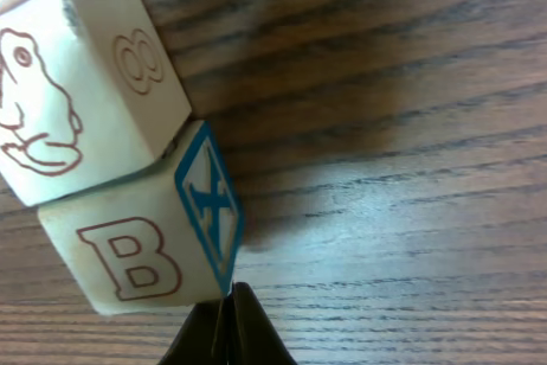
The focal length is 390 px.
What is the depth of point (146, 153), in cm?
6.4
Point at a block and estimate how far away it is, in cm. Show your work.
Position in the image: (57, 81)
Edges: (19, 7), (112, 179)
Apparent size = sqrt((112 - 19)^2 + (179 - 7)^2) = 196 px
Physical size ≈ 2.9 cm
Depth = focal length * physical size / apparent size = 390 * 2.9 / 196 = 5.8 cm
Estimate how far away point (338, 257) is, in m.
0.105
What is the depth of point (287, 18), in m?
0.080
